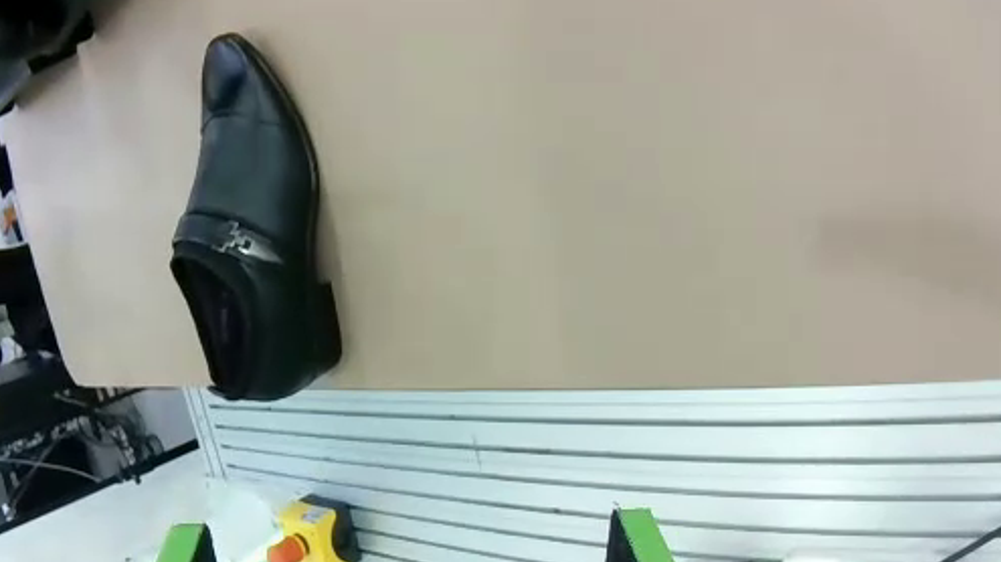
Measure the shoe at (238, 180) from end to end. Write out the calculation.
Actual size ~ 27.0 cm
Opposite edges: (219, 38), (269, 398)
Apparent size = sqrt((269 - 219)**2 + (398 - 38)**2) = 363 px
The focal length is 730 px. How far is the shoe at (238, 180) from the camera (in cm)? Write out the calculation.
Depth = focal length * actual size / apparent size = 730 * 27.0 / 363 = 54.3 cm
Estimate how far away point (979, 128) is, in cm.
24.5
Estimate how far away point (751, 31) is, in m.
0.305
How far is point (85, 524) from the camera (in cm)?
111.1
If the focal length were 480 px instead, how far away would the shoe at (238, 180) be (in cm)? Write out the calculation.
Depth = focal length * actual size / apparent size = 480 * 27.0 / 363 = 35.7 cm
